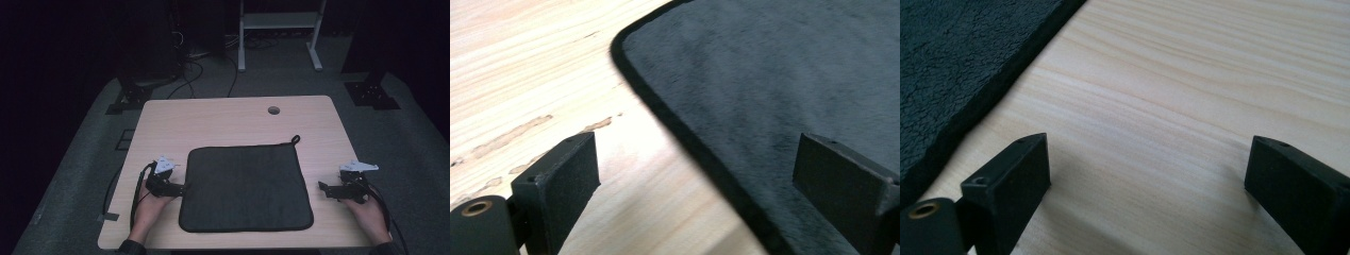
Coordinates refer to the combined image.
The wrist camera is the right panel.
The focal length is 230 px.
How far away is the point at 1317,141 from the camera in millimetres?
111

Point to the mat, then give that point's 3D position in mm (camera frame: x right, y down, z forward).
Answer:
(957, 64), at (-93, -35, 126)

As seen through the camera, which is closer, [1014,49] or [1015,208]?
[1015,208]

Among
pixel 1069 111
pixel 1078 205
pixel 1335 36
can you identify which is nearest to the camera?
pixel 1078 205

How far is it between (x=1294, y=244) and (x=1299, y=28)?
0.437 ft

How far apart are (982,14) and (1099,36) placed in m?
0.08

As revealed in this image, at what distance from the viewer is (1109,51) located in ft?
0.46

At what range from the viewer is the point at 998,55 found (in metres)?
0.13

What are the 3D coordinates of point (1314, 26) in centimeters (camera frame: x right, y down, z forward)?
(12.2, -6.5, 14.9)

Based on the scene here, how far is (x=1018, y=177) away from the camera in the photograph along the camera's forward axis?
65 mm

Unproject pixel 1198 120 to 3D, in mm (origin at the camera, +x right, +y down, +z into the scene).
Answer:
(37, -3, 117)

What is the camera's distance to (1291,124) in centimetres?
11.5

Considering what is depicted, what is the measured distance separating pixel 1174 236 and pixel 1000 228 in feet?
0.21

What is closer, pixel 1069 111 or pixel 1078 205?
pixel 1078 205

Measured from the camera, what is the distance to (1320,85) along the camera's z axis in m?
0.13

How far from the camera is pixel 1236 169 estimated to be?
0.10 metres

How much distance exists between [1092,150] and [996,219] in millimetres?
57

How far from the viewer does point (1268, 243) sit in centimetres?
9.1
